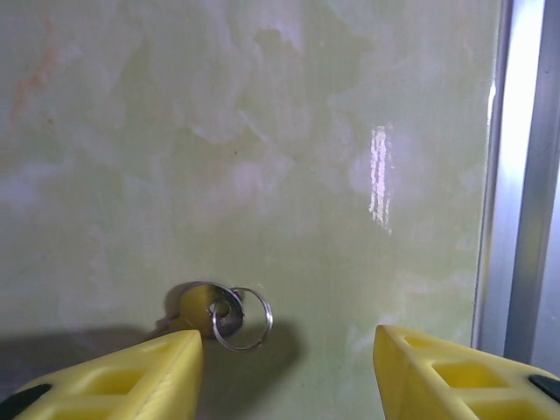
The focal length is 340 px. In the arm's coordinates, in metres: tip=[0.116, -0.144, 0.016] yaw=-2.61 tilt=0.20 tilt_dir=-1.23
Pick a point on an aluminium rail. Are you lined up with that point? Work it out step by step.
Aluminium rail: pixel (525, 176)
Where the gripper would land: (287, 324)
Offset right in the image ~ 0.069 m
Offset up in the image ~ 0.043 m
Image right, in the arm's axes = (cos(yaw), sin(yaw)) = (cos(-2.61), sin(-2.61)) = (-0.862, -0.507)
Image up, in the arm's axes = (-sin(yaw), cos(yaw)) = (0.507, -0.862)
Move = offset right * image right + offset up * image up = 0.069 * (-0.862, -0.507) + 0.043 * (0.507, -0.862) = (-0.038, -0.072) m
Target = tip + move = (0.116, -0.144) + (-0.038, -0.072) = (0.078, -0.216) m
Distance to move = sqrt((-0.038)**2 + (-0.072)**2) = 0.081 m
Lined up (within 0.02 m)? 0.081 >= 0.02, so no
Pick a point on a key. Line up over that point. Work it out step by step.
Key: pixel (200, 307)
Where the gripper would land: (287, 324)
Offset right in the image ~ -0.025 m
Offset up in the image ~ 0.008 m
Image right, in the arm's axes = (cos(yaw), sin(yaw)) = (cos(-2.61), sin(-2.61)) = (-0.862, -0.507)
Image up, in the arm's axes = (-sin(yaw), cos(yaw)) = (0.507, -0.862)
Move = offset right * image right + offset up * image up = -0.025 * (-0.862, -0.507) + 0.008 * (0.507, -0.862) = (0.026, 0.006) m
Target = tip + move = (0.116, -0.144) + (0.026, 0.006) = (0.142, -0.138) m
Distance to move = sqrt(0.026**2 + 0.006**2) = 0.027 m
Already lined up (within 0.02 m)? 0.027 >= 0.02, so no
